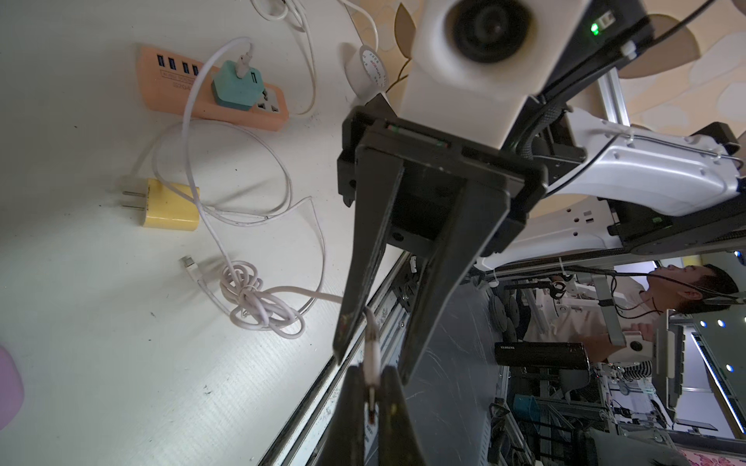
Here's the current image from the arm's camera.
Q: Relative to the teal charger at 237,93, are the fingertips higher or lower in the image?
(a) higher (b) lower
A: b
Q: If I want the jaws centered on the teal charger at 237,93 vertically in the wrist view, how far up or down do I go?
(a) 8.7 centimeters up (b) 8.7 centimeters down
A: a
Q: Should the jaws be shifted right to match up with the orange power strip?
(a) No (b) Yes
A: a
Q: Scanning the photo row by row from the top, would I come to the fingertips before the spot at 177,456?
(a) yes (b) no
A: a
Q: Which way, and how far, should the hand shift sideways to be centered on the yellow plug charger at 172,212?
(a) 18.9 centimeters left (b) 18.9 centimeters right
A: a
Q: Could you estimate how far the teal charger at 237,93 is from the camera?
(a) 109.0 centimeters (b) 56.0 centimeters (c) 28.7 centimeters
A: c
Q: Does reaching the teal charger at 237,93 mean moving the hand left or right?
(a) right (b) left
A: b
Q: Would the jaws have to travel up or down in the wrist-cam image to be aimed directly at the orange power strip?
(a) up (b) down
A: a
